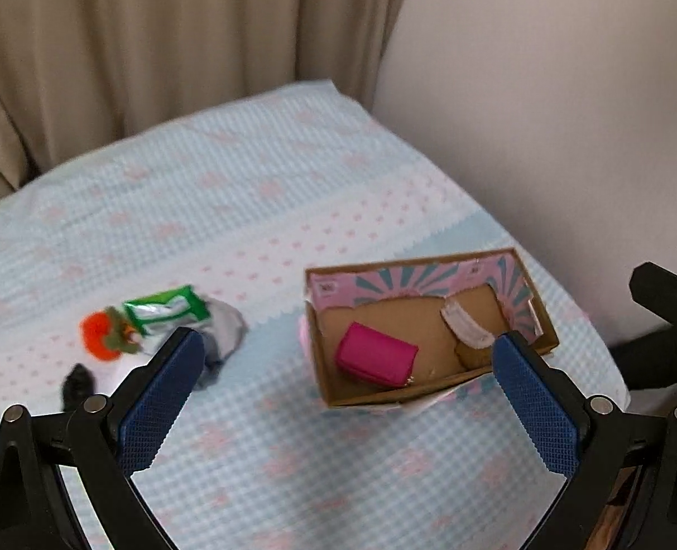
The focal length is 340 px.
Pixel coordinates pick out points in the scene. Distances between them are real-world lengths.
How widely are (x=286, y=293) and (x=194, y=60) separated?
62.1cm

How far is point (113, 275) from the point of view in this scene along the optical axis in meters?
0.499

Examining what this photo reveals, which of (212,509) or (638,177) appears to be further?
(638,177)

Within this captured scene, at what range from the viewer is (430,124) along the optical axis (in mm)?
847

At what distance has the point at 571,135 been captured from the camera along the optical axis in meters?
0.525

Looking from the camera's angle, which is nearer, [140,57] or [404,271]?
[404,271]

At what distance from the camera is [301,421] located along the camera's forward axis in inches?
16.68

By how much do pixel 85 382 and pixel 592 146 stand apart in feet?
3.115

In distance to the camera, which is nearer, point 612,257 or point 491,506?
point 491,506

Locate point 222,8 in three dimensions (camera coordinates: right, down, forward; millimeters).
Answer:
(-272, -592, 577)

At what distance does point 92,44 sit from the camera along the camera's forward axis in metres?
0.490

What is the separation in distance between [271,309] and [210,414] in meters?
0.180

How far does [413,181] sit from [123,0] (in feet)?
2.491

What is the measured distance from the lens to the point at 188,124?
0.636 meters

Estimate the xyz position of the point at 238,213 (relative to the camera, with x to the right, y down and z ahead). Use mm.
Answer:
(-179, -106, 591)

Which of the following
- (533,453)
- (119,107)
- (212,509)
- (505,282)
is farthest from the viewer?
(119,107)

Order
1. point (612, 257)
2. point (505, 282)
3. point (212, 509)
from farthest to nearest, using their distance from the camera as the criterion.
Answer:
point (612, 257) → point (505, 282) → point (212, 509)

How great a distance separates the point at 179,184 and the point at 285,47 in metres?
0.480

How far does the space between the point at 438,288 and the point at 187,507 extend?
47.6 cm

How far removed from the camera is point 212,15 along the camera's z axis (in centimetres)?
58.2

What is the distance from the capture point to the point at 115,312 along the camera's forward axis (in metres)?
0.428

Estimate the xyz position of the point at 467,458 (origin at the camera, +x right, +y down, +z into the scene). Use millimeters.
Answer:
(171, 255, 398)

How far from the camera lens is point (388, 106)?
3.107ft
